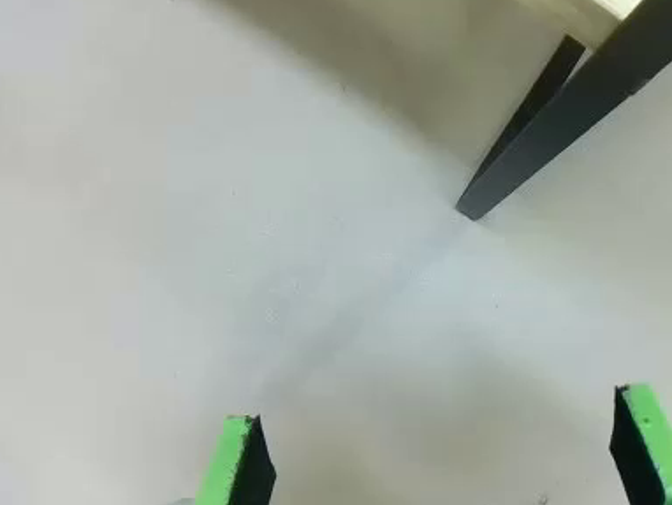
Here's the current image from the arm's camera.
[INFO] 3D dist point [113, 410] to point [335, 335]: 9.9 centimeters
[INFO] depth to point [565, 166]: 26.0 centimeters
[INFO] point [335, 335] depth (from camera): 25.3 centimeters
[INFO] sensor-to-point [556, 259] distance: 25.6 centimeters
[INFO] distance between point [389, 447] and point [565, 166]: 14.1 centimeters
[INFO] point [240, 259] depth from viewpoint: 25.7 centimeters
